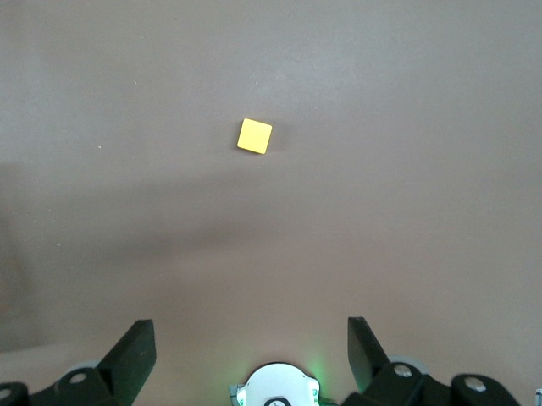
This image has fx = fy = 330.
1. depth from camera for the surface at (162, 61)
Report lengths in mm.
575 mm
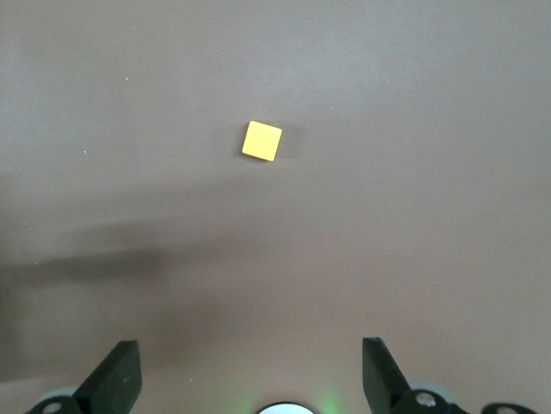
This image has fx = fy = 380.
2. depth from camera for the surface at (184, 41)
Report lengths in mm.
582 mm
